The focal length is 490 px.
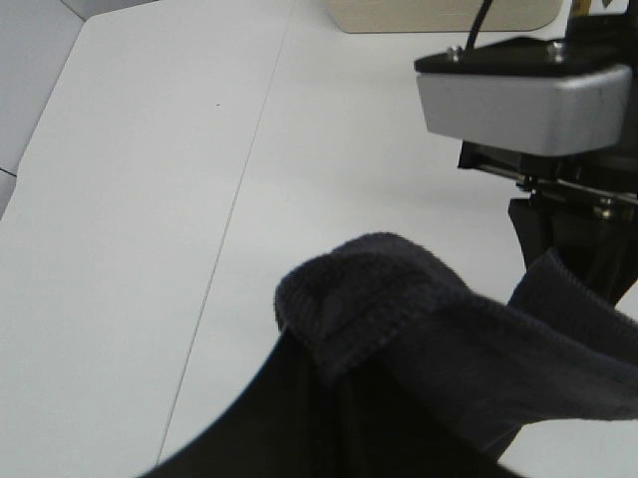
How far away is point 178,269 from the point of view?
730mm

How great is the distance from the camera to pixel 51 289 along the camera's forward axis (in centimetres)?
83.3

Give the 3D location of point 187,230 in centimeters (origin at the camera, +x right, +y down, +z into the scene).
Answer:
(-19.7, 2.0, 75.2)

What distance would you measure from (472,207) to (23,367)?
72.9 centimetres

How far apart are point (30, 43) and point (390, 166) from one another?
0.81 metres

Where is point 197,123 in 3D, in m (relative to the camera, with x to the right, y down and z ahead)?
(-0.203, -0.159, 0.838)

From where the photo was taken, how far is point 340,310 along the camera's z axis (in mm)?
99

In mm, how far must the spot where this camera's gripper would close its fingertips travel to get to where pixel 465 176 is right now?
499

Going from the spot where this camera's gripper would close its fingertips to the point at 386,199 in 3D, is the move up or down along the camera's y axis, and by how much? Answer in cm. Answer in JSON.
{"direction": "up", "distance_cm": 5.4}

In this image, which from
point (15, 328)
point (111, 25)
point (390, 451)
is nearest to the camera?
point (390, 451)

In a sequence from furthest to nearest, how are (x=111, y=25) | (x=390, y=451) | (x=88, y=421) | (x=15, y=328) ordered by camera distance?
(x=111, y=25) > (x=15, y=328) > (x=88, y=421) > (x=390, y=451)

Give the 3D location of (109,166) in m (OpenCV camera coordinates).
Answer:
(-0.375, -0.091, 0.894)

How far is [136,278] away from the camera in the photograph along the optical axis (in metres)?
0.76

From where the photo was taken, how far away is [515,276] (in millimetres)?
514

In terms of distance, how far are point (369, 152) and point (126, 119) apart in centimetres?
51.7

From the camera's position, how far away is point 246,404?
0.256 ft

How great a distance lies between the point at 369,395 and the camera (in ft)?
0.26

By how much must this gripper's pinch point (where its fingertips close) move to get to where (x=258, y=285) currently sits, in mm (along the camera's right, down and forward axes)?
(-78, 59, 534)

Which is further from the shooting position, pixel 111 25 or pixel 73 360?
pixel 111 25

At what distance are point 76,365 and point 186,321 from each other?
206 millimetres

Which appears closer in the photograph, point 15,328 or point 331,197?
point 331,197

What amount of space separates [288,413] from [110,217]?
84.1cm

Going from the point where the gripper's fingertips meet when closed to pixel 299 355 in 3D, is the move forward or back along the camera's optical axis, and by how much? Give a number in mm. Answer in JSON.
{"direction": "back", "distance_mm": 27}

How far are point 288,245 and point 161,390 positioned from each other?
10.08 inches

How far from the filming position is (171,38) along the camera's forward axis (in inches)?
38.12

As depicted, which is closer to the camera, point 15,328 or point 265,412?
point 265,412

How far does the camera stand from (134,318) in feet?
2.40
